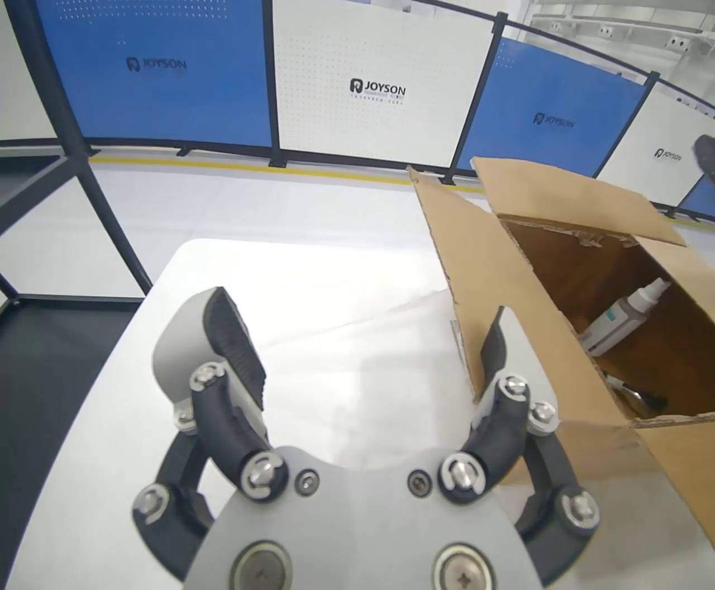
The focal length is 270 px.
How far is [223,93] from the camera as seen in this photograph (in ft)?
5.810

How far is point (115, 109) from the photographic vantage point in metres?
1.739

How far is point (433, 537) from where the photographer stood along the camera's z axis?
49mm

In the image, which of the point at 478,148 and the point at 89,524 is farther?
the point at 478,148

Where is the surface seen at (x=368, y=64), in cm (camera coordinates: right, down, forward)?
(2.9, -159.2, 177.3)

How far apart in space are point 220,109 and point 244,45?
17.66 inches

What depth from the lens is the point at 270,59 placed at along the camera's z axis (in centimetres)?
167.7

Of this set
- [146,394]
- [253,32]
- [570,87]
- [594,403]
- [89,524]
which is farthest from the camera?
[570,87]

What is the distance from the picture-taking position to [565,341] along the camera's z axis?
18.3 centimetres

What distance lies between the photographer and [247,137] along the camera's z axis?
1999 mm

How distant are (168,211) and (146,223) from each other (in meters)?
0.160

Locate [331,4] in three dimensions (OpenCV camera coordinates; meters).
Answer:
(-0.206, -1.786, 1.518)

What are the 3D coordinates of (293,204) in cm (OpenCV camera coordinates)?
(-48.2, -62.4, 181.5)

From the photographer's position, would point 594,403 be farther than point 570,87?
No

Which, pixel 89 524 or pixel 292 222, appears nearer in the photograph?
pixel 89 524

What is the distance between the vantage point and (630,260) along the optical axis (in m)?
0.336

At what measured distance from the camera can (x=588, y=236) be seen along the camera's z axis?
12.45 inches

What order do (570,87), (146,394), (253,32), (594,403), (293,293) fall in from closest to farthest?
1. (594,403)
2. (146,394)
3. (293,293)
4. (253,32)
5. (570,87)

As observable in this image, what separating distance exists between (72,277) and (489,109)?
2820 mm

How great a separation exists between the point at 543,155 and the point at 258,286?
9.490 ft

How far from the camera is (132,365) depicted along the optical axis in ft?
0.945

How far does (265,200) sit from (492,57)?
6.206 ft

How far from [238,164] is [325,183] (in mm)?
729
